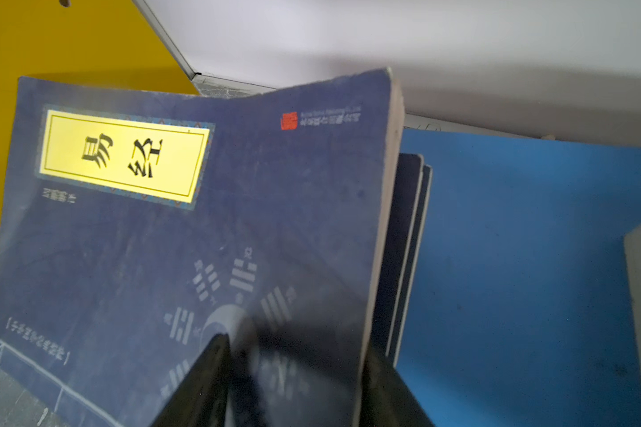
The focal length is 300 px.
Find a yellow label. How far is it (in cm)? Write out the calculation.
Pixel: (145, 158)
Endpoints: (119, 189), (128, 120)
Size in pixels = √((128 − 119)² + (189 − 120)²) = 70 px
True size ≈ 3.0 cm
Depth = focal length × true size ÷ size in pixels = 300 × 3.0 ÷ 70 = 12.9 cm
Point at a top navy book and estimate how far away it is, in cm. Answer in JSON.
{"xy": [195, 215], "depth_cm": 11.6}
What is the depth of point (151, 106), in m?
0.136
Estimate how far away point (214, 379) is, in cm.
7.7
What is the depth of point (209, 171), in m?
0.118
